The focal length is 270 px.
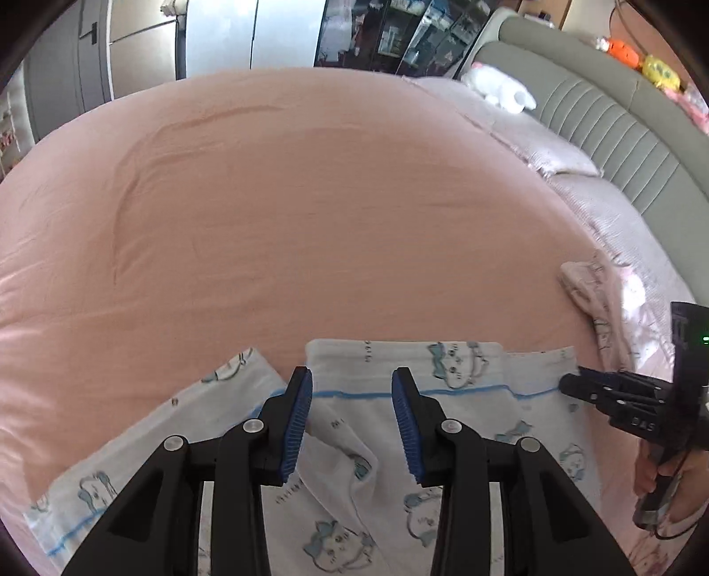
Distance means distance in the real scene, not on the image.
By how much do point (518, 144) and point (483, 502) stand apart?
29.97 inches

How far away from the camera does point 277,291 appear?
179 millimetres

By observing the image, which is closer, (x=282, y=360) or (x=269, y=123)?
(x=282, y=360)

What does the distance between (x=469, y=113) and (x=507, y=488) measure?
34.74 inches

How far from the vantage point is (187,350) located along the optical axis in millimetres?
144

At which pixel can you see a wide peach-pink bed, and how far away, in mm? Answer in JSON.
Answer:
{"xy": [310, 200], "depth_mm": 239}

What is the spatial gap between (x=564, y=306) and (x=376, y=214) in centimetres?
22.9

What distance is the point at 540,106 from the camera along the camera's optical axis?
0.622 metres

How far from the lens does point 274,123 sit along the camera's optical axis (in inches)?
13.21

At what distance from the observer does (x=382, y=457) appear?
5.18 inches

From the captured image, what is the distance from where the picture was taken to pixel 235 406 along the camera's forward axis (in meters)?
0.132

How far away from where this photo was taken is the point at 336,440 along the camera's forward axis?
0.130 metres

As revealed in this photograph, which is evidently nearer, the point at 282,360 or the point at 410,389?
the point at 410,389

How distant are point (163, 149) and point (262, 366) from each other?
1.118 feet

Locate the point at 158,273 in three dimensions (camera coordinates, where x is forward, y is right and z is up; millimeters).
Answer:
(168, -146, 22)

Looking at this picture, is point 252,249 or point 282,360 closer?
point 282,360

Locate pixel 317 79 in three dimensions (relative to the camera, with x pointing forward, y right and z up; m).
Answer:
(0.554, -0.092, 0.609)

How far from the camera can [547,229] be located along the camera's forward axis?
321mm
